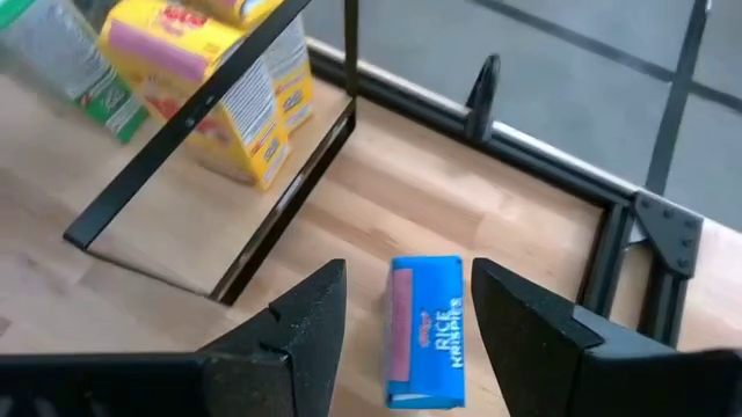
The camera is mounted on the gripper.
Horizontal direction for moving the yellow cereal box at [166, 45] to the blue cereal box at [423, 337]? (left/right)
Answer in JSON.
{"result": "right"}

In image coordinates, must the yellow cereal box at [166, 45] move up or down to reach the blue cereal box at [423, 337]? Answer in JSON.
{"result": "down"}

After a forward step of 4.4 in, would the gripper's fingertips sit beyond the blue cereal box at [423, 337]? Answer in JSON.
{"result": true}

